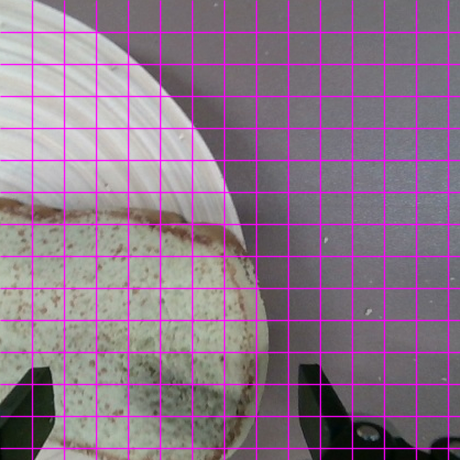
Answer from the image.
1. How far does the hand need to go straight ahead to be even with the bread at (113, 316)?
0.022 meters
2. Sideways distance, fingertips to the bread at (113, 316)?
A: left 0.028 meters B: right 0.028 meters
A
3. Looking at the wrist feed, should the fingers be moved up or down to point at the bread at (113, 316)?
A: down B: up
B
